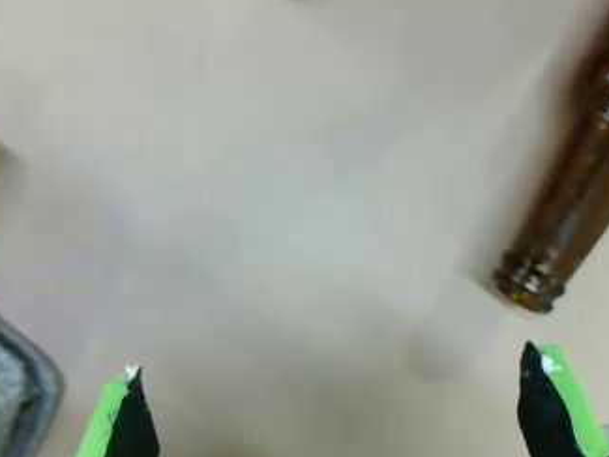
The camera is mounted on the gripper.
**Question:** So is point (x=253, y=317) further from the camera than 500 mm, would you say?
**Answer:** No.

**Question:** What's the camera depth reading for point (x=480, y=169), in millimeters?
**Answer:** 215

**Question:** How far is point (x=184, y=55) from where the picture was taken, in millimeters?
**Answer:** 220

**Question:** Depth to point (x=298, y=14), please. (Unit: millimeters)
**Answer:** 222

